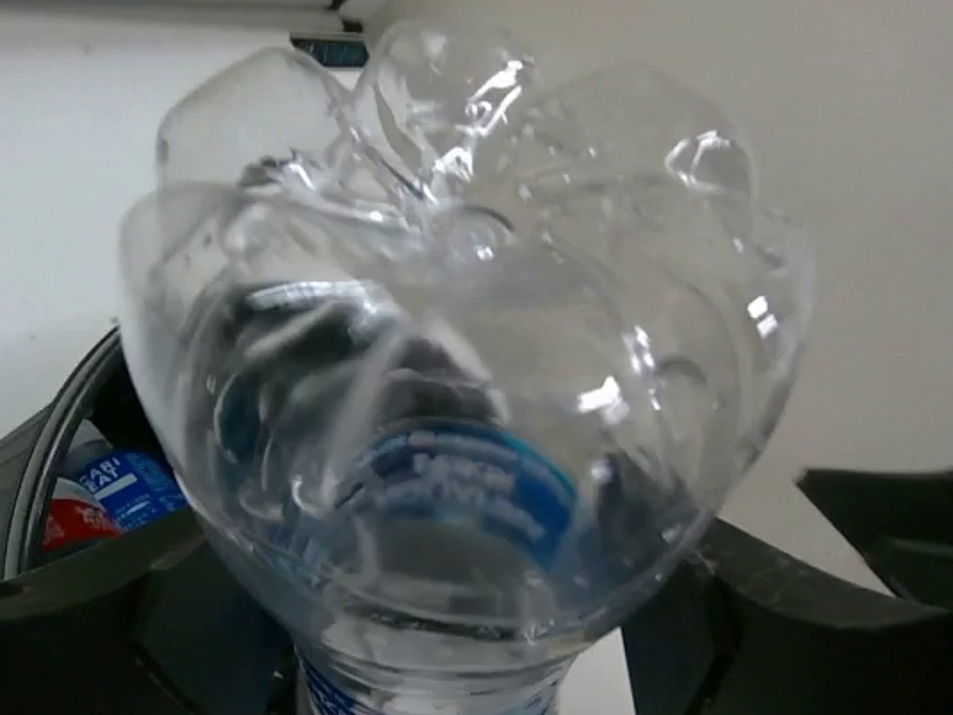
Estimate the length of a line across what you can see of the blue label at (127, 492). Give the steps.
True size ≈ 3.7 cm
Endpoints: (109, 511), (157, 464)
Apparent size = √((157 − 109)² + (511 − 464)²) = 67 px
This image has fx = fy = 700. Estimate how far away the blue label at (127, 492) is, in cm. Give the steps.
Depth = focal length × true size ÷ apparent size = 700 × 3.7 ÷ 67 = 38.7 cm
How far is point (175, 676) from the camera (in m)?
0.085
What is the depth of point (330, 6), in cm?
73.5
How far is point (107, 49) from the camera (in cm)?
52.3
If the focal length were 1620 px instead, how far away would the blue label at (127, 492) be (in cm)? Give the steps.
Depth = focal length × true size ÷ apparent size = 1620 × 3.7 ÷ 67 = 89.5 cm
